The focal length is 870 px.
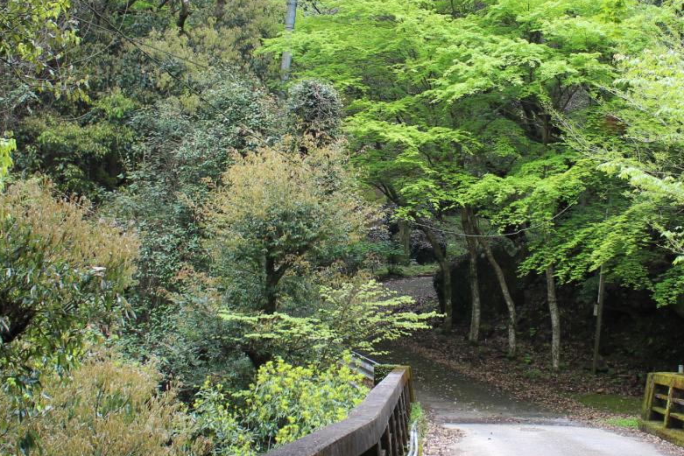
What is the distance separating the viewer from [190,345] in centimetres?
1595

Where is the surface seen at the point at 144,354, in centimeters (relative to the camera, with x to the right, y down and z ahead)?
(-344, 222, 1614)

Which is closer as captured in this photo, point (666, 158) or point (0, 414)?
point (0, 414)

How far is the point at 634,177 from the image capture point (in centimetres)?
1310

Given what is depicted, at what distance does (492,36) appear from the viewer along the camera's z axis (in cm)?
1996

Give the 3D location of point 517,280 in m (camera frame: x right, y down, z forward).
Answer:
(5.98, 1.78, 29.15)

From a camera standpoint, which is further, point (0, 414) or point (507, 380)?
point (507, 380)

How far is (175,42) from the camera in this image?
2361 centimetres

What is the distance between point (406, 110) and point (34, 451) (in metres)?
16.2

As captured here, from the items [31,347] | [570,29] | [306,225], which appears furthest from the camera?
[570,29]

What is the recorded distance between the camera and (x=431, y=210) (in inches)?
1079

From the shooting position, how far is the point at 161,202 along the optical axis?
2123cm

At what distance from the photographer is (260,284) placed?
16.2 meters

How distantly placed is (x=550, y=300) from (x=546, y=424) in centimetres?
676

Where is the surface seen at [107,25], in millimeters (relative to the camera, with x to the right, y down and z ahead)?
(-6429, -5643, 24768)

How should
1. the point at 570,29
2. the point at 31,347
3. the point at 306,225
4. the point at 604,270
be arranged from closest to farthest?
the point at 31,347
the point at 306,225
the point at 570,29
the point at 604,270

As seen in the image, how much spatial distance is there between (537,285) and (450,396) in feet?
25.1

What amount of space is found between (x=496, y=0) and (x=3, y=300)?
16.1 metres

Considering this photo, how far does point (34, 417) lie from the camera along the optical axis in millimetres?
7680

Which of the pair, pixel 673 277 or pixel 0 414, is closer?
pixel 0 414

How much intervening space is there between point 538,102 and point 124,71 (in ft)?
36.6

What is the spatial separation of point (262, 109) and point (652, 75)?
989 centimetres

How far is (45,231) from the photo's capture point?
716 centimetres
